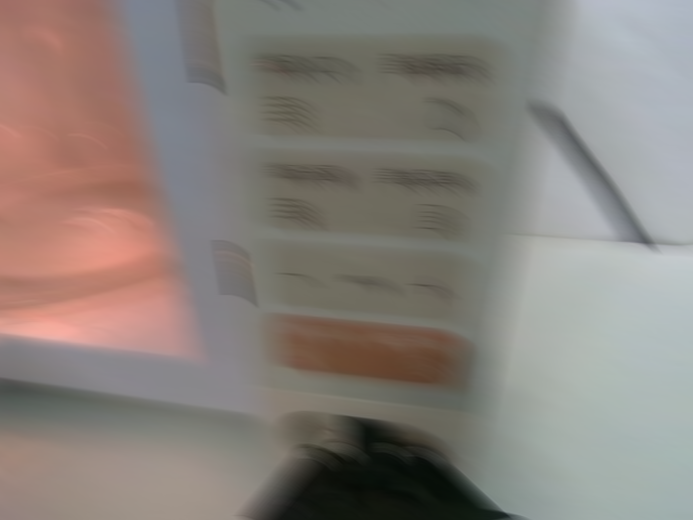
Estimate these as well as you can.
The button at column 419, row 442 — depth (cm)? 15.6 centimeters
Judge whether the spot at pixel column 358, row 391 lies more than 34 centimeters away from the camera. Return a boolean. false
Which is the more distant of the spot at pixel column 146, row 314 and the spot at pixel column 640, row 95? the spot at pixel column 640, row 95
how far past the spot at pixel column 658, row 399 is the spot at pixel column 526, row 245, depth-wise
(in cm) 16.6 centimeters
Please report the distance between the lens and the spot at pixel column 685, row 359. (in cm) 25.9 centimeters
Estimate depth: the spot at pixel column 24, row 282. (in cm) 24.5 centimeters
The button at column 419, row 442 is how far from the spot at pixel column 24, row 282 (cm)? 23.8 centimeters
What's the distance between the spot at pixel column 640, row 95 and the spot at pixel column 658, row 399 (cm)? 23.3 centimeters
